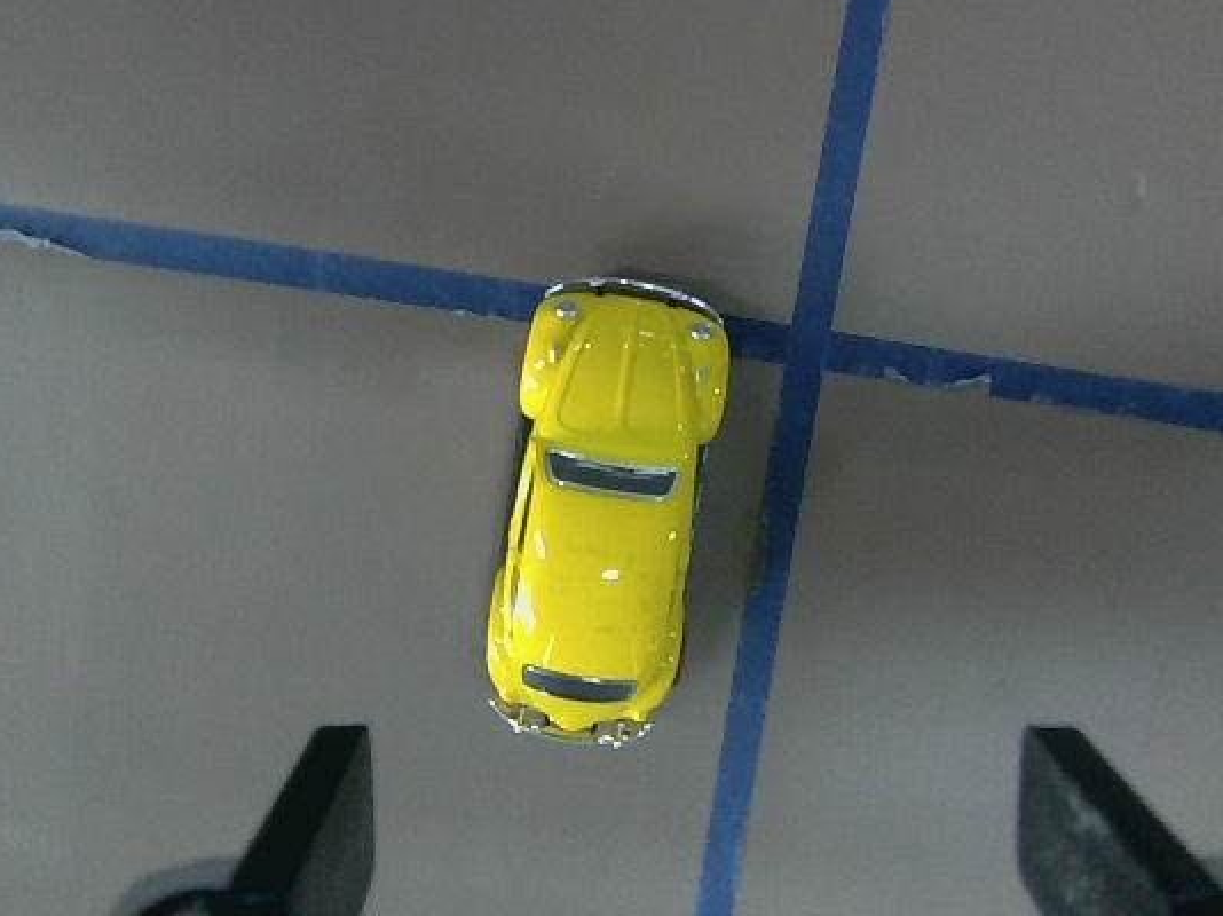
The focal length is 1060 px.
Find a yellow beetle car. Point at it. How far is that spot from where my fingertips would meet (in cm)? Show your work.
Where the fingertips would meet: pixel (688, 750), depth ≈ 16.0 cm
Yellow beetle car: pixel (624, 388), depth ≈ 23.1 cm
Forward = object depth − fingertip depth = 23.1 − 16.0 = 7.1 cm
Right of the fingertips ≈ -0.9 cm
Down from the fingertips ≈ -5.3 cm
Distance = √(forward² + right² + down²) = √(7.1² + (-0.9)² + (-5.3)²) = 8.9 cm
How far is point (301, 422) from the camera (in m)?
0.256
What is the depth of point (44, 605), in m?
0.262
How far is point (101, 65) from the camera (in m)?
0.244
